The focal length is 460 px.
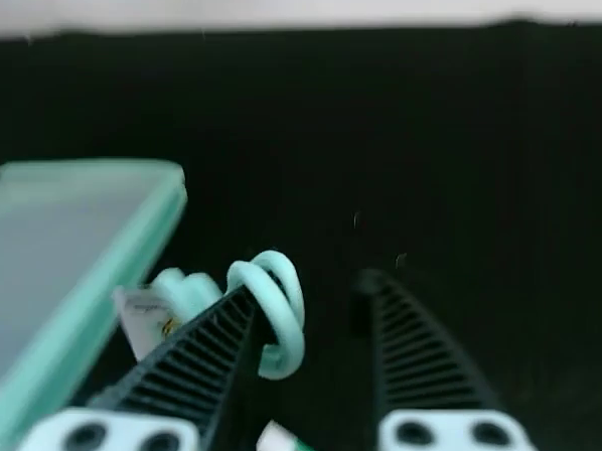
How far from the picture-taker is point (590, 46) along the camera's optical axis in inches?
14.84

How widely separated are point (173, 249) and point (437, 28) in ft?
0.996

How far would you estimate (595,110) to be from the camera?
0.360 metres

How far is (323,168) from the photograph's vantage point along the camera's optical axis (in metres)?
0.385

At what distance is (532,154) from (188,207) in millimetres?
284

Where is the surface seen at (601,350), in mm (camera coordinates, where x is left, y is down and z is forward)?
(-202, 84, 308)

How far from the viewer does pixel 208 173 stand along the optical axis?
40.3cm

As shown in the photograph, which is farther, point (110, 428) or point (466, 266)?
point (466, 266)

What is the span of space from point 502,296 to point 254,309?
263 millimetres

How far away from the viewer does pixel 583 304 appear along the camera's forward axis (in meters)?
0.319

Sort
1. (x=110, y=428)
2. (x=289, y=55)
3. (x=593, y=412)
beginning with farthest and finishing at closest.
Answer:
(x=289, y=55), (x=593, y=412), (x=110, y=428)

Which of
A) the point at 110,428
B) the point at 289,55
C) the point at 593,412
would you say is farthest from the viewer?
the point at 289,55

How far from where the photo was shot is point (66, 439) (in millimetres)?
75

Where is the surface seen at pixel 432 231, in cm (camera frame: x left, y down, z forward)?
(-10.1, 0.4, 35.2)

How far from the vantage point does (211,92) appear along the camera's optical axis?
16.92 inches

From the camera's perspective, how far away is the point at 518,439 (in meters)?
0.077

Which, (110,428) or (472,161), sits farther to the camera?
(472,161)

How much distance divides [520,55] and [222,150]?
0.882 feet

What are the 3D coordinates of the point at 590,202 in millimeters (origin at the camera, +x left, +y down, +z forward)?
(-215, -17, 339)

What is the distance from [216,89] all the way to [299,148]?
106mm

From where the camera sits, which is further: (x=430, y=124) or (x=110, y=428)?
(x=430, y=124)

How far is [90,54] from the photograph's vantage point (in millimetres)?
471

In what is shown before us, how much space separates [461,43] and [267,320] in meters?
0.364
